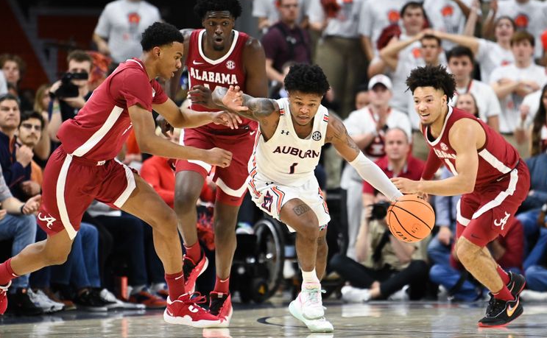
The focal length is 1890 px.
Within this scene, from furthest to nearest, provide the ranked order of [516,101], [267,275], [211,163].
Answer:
[516,101], [267,275], [211,163]

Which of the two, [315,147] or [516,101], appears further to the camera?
[516,101]

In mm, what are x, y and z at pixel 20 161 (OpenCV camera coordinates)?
(-2232, -65, 16621)

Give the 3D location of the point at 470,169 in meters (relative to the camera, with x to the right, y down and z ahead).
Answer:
(1.35, 0.01, 12.91)

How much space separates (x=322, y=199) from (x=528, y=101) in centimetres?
887

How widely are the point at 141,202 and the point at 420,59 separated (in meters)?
10.5

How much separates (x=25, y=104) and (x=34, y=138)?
4902 mm

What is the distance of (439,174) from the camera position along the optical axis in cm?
2057

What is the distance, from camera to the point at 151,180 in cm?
1809

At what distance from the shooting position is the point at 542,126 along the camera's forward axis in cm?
2021

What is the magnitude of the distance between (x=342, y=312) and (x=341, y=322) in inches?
74.5

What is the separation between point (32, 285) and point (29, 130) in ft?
5.43

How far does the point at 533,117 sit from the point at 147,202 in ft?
31.9

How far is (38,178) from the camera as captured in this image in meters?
17.3

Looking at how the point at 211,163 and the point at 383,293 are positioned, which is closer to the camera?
the point at 211,163

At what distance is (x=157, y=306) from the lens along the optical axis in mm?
17610

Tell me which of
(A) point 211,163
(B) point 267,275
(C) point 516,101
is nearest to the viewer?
(A) point 211,163

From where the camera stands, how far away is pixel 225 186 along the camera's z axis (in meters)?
13.8

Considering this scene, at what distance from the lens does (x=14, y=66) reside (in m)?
21.6

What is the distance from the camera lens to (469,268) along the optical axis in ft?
44.6

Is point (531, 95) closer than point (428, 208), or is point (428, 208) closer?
point (428, 208)

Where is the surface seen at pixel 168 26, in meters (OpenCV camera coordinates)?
(-0.68, -0.93, 12.36)

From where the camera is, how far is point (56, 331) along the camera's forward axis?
42.5 feet
